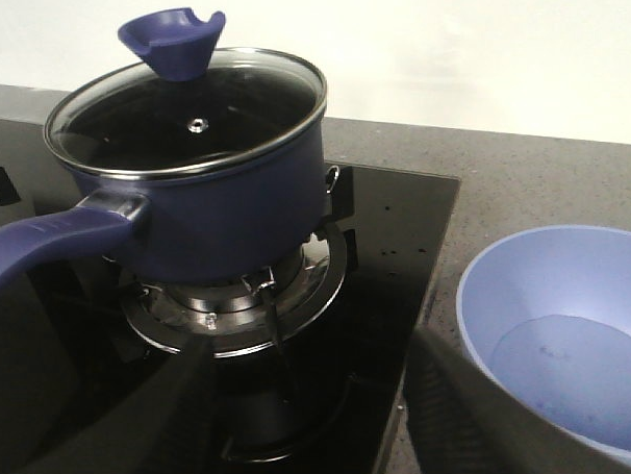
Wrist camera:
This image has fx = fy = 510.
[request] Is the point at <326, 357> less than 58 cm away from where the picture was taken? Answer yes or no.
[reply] Yes.
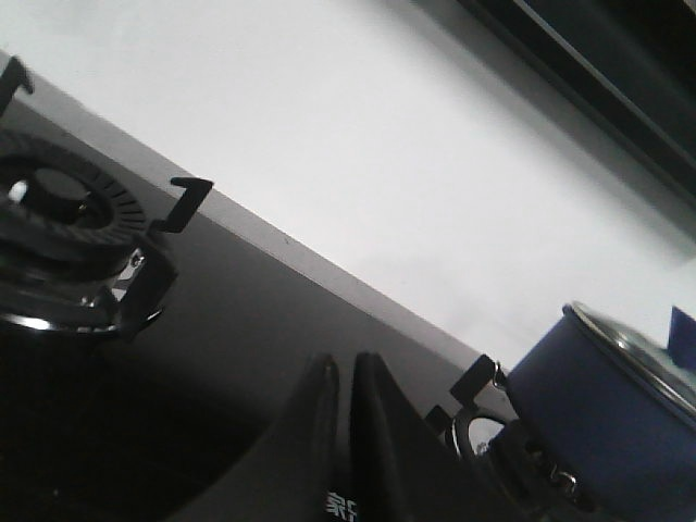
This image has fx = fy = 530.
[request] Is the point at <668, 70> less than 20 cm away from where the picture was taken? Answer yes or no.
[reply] No.
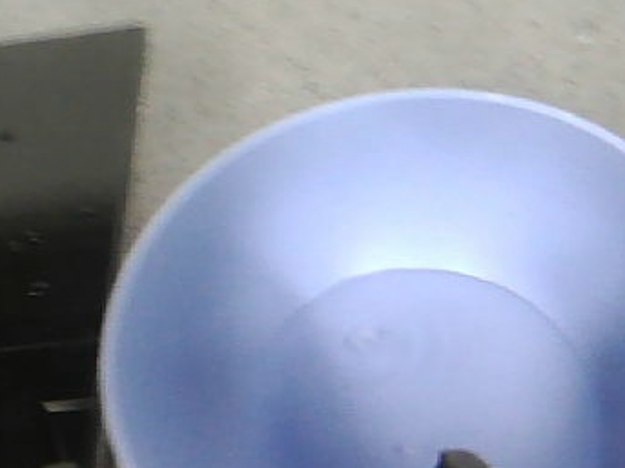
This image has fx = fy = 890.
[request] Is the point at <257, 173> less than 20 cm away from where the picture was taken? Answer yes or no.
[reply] No.
